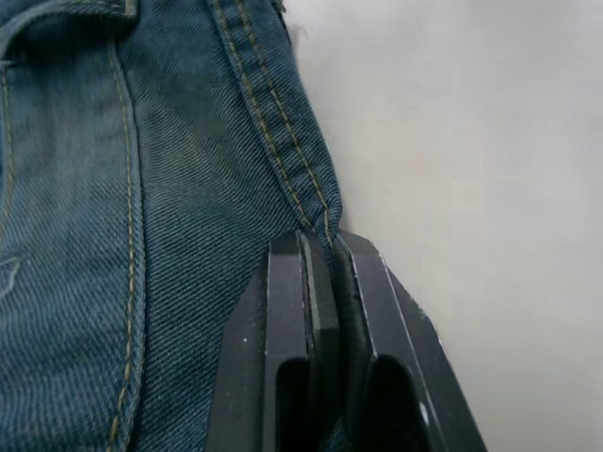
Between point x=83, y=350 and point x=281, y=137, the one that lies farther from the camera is point x=281, y=137.
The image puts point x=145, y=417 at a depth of 3 inches.
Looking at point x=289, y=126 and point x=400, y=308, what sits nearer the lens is point x=400, y=308.
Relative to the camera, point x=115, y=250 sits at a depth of 4 inches.
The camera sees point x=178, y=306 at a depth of 3 inches.
